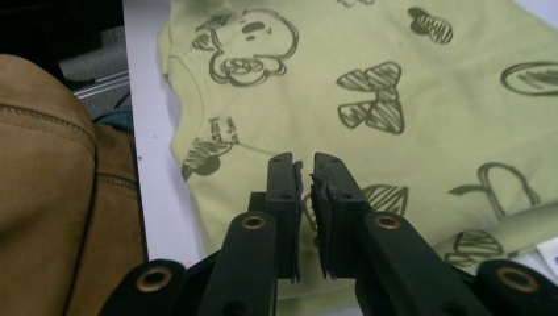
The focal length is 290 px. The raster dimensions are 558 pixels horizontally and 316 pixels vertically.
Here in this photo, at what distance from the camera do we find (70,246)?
14.1 centimetres

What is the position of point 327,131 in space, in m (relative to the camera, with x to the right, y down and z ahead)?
(0.023, -0.013, 0.138)

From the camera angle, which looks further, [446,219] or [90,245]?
[90,245]

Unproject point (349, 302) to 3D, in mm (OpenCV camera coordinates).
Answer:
(23, 47, 93)

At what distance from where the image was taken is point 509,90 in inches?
6.44

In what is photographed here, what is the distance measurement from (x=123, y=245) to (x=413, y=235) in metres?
0.163

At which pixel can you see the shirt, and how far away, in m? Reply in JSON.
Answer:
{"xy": [427, 79], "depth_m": 0.160}

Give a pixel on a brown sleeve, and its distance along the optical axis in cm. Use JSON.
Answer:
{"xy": [53, 163], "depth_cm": 14.5}

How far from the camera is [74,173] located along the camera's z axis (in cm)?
15.3

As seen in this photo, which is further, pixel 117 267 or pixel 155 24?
pixel 155 24

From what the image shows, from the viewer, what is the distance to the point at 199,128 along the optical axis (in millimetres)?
149

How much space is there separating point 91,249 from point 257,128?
4.48 inches

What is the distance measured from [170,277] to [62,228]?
11.9cm

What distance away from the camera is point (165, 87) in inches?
7.85

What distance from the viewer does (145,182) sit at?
16.1 cm

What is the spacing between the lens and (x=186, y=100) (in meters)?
0.162

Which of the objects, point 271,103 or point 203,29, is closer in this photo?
point 271,103

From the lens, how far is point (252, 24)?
191mm

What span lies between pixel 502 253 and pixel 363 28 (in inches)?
5.52
